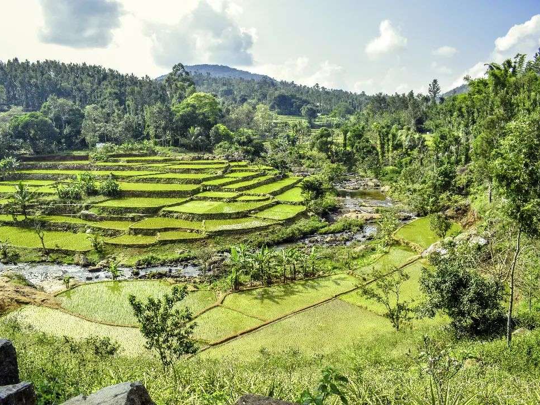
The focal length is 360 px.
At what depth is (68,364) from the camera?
36.4 ft

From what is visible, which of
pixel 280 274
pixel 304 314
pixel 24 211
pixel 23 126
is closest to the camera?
pixel 304 314

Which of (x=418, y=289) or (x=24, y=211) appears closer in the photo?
(x=418, y=289)

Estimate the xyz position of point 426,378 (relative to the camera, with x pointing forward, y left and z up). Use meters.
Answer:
(8.26, -3.49, -3.94)

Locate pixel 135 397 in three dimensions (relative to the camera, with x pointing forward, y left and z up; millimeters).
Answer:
(4909, 1836, -2671)

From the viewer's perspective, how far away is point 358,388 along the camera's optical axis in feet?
18.3

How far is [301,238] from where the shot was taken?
3246cm

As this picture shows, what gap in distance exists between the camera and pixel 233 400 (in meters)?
5.74

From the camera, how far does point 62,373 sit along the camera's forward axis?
30.4 feet

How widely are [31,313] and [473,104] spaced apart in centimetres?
5506

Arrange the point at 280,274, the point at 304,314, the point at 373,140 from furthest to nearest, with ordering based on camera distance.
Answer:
the point at 373,140 > the point at 280,274 > the point at 304,314

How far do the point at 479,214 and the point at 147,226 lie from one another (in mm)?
27369

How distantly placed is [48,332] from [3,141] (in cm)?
5682

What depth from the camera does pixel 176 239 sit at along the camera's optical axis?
30.1 meters

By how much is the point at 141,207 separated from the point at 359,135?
50007 millimetres

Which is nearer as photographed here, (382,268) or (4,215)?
(382,268)

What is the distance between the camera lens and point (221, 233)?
102 ft

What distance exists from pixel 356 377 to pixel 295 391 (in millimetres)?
1612

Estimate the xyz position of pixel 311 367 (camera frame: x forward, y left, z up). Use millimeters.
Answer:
(12504, -1405, -5628)

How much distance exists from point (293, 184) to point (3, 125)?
61.2 m

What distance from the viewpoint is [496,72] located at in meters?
39.4

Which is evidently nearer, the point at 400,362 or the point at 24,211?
the point at 400,362

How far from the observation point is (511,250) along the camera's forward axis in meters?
16.5
